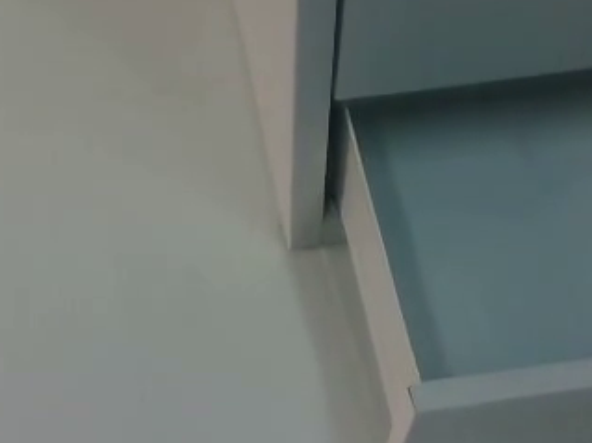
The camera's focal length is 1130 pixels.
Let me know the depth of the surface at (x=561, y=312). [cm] Approximately 51.1 cm
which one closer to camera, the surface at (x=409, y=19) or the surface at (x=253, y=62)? The surface at (x=409, y=19)
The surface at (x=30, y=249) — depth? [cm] Approximately 54.5 cm
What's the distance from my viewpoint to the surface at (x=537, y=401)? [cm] Approximately 42.6 cm
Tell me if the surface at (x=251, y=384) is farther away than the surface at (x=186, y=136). No
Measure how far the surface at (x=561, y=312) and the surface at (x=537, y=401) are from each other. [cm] Approximately 9.3 cm
